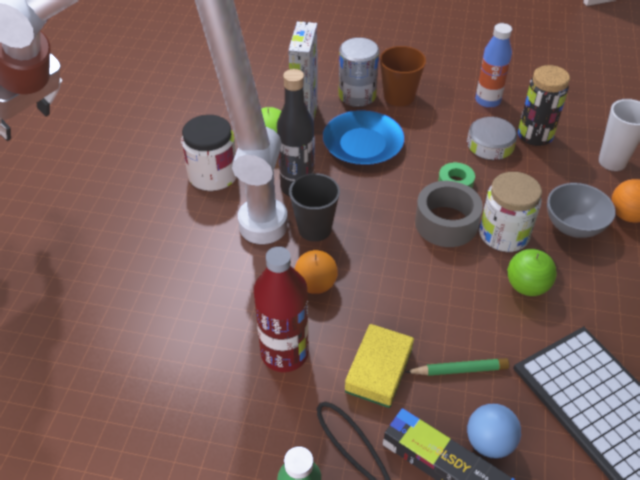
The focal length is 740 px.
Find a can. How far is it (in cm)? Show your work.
Pixel: (492, 138)
Endpoints: (469, 133), (515, 143)
Size in pixels = sqrt((515 - 469)^2 + (143 - 133)^2) = 47 px
Physical size: about 8.2 cm
Depth = focal length * physical size / size in pixels = 740 * 8.2 / 47 = 129.1 cm
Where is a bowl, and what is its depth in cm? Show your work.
Pixel: (580, 210)
Endpoints: (548, 210), (614, 210)
Size in pixels = 614 - 548 = 66 px
Physical size: about 10.2 cm
Depth = focal length * physical size / size in pixels = 740 * 10.2 / 66 = 114.4 cm
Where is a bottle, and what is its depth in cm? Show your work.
Pixel: (495, 67)
Endpoints: (487, 106), (503, 24)
Size in pixels = sqrt((503 - 487)^2 + (106 - 24)^2) = 84 px
Physical size: about 16.1 cm
Depth = focal length * physical size / size in pixels = 740 * 16.1 / 84 = 141.8 cm
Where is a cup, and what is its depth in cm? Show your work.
Pixel: (621, 135)
Endpoints: (614, 170), (631, 100)
Size in pixels = sqrt((631 - 614)^2 + (170 - 100)^2) = 72 px
Physical size: about 12.2 cm
Depth = focal length * physical size / size in pixels = 740 * 12.2 / 72 = 125.4 cm
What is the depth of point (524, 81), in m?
1.48
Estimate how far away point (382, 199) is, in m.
1.26
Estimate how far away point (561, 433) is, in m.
0.97
